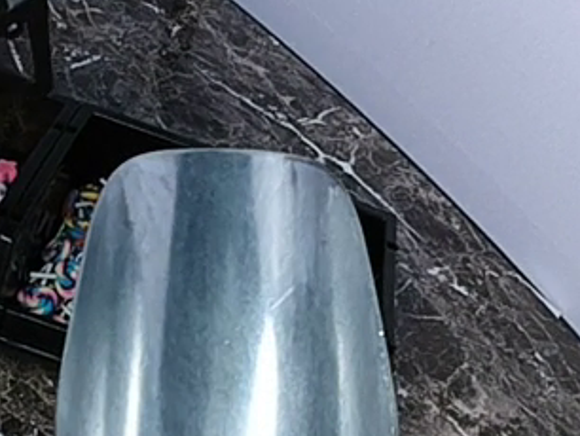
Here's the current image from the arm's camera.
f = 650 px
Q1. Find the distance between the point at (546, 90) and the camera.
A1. About 58.3 centimeters.

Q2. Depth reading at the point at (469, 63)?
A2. About 63.5 centimeters.

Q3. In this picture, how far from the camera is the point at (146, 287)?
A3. About 13.7 centimeters.

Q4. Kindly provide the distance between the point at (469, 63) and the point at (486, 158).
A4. About 9.8 centimeters.

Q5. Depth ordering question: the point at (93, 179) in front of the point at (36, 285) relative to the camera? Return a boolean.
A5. False

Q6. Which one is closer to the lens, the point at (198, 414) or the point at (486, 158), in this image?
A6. The point at (198, 414).

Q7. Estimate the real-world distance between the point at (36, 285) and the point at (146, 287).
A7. About 28.2 centimeters.

